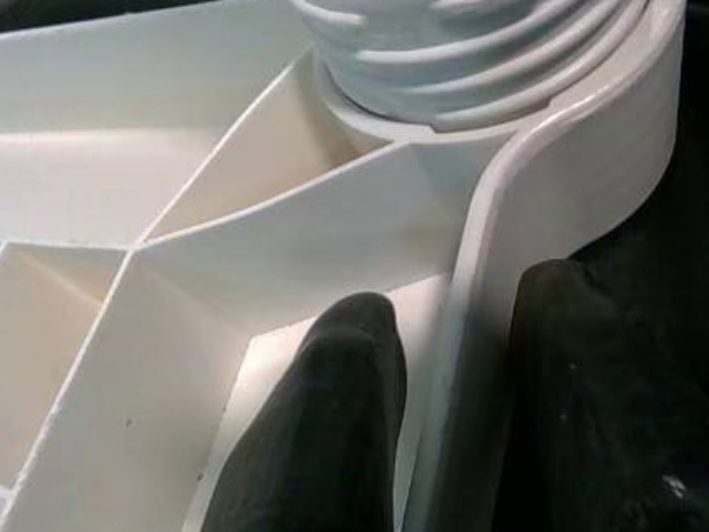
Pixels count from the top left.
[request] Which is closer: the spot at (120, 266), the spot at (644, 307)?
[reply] the spot at (644, 307)
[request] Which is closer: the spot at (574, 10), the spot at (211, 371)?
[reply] the spot at (574, 10)
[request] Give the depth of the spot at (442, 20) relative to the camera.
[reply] 81 mm
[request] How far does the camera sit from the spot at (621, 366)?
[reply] 70 mm
